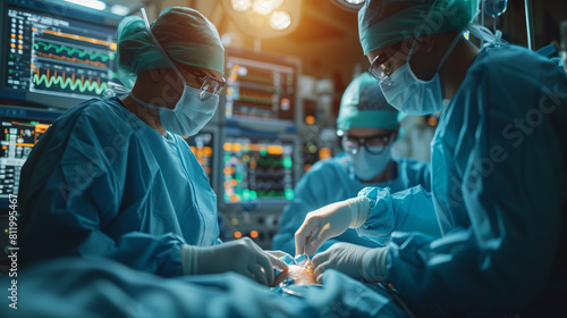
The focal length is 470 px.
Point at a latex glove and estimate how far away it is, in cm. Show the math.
Position in the image: (231, 260)
Edge pixels: (182, 256), (287, 266)
Size in the image = √((287 - 182)² + (266 - 256)²) = 105 px
Physical size ≈ 20.2 cm
Depth = focal length × physical size / size in the image = 470 × 20.2 / 105 = 90.4 cm
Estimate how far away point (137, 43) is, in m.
1.086
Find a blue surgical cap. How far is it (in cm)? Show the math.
Position in the image: (172, 40)
Edge pixels: (118, 49), (219, 36)
Size in the image = √((219 - 118)² + (49 - 36)²) = 102 px
Physical size ≈ 23.6 cm
Depth = focal length × physical size / size in the image = 470 × 23.6 / 102 = 108.7 cm
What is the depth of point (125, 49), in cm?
109.8
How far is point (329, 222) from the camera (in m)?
1.095
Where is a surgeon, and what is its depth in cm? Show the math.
Position in the image: (138, 164)
Edge pixels: (113, 259), (179, 7)
Size in the image = √((179 - 113)² + (259 - 7)²) = 260 px
Physical size ≈ 54.5 cm
Depth = focal length × physical size / size in the image = 470 × 54.5 / 260 = 98.5 cm
